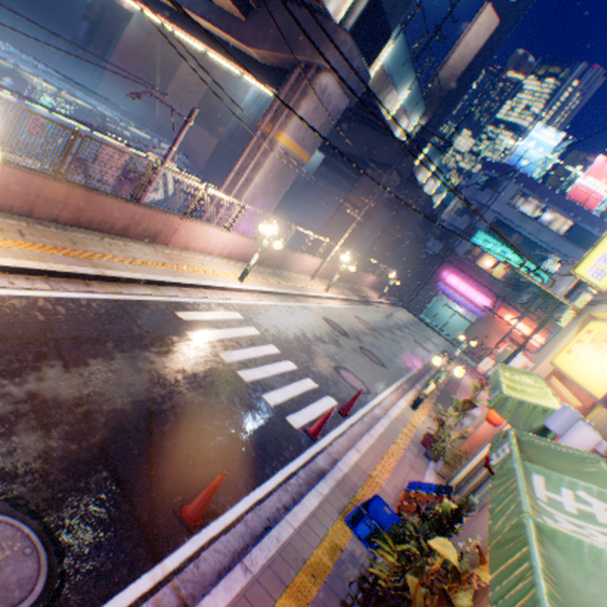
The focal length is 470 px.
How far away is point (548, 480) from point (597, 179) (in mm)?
49430

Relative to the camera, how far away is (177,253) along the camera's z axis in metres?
14.9

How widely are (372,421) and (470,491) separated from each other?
3.96 metres

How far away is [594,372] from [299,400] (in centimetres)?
602

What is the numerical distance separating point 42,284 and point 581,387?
951 cm

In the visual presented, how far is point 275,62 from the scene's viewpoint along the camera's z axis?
1967cm

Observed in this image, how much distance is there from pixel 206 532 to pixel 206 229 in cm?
1138

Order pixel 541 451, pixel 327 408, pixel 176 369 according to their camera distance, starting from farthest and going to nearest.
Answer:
1. pixel 327 408
2. pixel 176 369
3. pixel 541 451

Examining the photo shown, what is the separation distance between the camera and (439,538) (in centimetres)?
555

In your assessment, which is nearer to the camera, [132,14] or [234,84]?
[234,84]

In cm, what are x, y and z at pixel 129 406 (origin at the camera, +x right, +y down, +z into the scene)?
(-275, 162, 710)

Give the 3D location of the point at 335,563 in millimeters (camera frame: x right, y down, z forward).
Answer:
(432, 3779, 6902)

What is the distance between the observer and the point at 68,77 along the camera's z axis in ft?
106

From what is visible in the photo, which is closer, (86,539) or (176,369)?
(86,539)

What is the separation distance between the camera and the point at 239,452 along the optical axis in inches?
317

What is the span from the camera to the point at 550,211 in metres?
45.8

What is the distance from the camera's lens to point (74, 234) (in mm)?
10826

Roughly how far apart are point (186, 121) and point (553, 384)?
41.2ft

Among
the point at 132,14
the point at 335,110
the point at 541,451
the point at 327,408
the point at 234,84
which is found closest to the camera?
the point at 541,451

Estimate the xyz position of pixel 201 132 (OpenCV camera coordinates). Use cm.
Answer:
(-708, -1163, 3171)

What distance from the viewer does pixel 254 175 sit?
64.4 feet

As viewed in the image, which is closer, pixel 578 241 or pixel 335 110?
pixel 335 110

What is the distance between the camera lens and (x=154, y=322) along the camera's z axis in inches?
398
